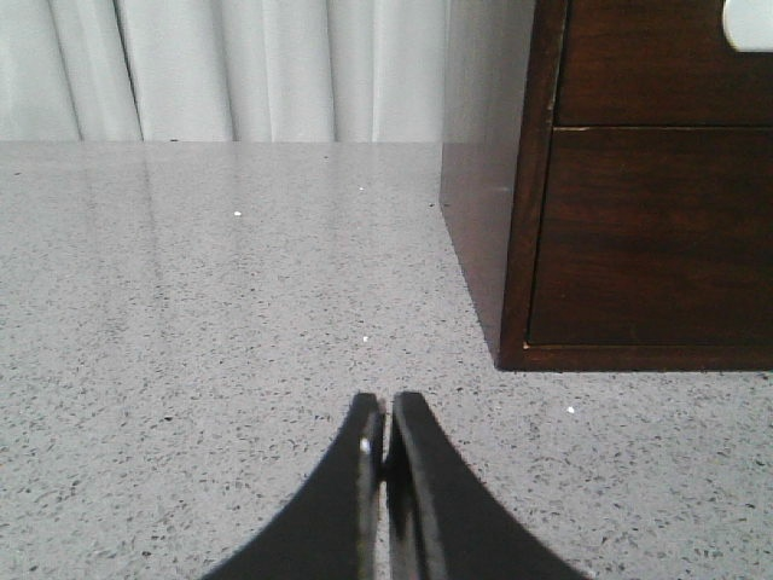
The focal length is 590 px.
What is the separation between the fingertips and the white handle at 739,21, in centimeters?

Approx. 21 centimeters

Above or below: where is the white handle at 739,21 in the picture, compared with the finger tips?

Above

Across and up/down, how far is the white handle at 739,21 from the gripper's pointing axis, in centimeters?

Right by 13 centimeters / up by 8 centimeters

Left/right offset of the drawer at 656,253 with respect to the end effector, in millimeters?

Right by 118 millimeters

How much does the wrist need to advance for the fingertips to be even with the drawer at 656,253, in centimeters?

Approx. 14 centimeters

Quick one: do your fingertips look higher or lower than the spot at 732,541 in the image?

Higher

